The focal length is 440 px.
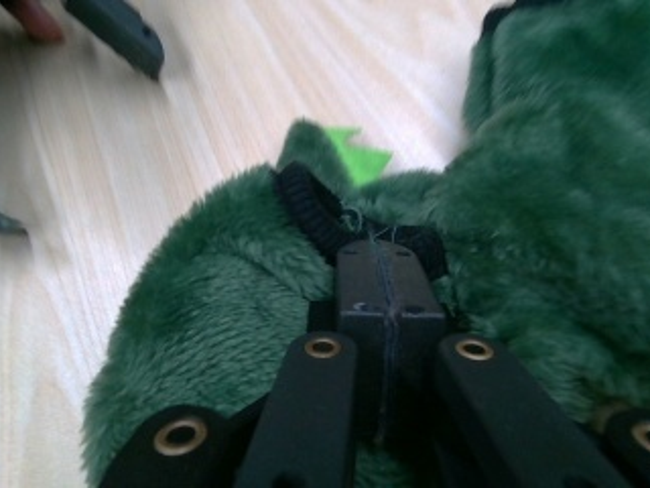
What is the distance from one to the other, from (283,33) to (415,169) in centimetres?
9.5

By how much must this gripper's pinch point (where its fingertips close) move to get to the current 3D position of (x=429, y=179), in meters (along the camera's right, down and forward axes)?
(0.022, -0.026, 0.022)

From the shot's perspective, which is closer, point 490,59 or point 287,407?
point 287,407

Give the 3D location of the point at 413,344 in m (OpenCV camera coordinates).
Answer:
(0.016, 0.018, 0.078)

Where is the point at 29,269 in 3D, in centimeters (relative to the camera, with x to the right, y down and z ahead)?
(-10.7, 0.9, 15.9)

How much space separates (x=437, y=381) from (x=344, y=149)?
0.106 metres

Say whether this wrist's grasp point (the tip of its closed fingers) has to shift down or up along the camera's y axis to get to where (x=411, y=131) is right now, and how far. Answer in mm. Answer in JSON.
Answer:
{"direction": "up", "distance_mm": 47}

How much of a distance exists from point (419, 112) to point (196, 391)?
12.4 cm

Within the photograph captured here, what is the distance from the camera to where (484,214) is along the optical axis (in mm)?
98

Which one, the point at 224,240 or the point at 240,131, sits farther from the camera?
the point at 240,131

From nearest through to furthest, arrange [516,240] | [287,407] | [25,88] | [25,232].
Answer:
1. [287,407]
2. [516,240]
3. [25,232]
4. [25,88]

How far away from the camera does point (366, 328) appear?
0.077 meters

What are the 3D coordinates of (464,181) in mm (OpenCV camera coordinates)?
(33, -15, 105)

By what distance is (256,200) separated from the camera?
114mm

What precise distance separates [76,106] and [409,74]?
0.466 feet

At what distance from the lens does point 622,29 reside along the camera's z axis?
0.359 feet

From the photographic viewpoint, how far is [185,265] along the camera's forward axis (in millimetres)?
105

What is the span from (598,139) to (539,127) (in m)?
0.012

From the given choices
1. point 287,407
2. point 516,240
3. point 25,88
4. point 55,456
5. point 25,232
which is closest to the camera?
point 287,407

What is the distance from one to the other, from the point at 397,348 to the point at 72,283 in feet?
0.416

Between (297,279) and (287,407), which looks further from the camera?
(297,279)

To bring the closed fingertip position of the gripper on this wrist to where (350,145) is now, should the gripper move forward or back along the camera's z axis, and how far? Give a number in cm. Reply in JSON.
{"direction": "forward", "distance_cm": 4.8}

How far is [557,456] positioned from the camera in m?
0.049

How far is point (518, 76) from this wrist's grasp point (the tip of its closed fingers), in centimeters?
6.6

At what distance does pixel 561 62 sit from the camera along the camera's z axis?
0.112 metres

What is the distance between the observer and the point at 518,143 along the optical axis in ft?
0.320

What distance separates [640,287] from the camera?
102mm
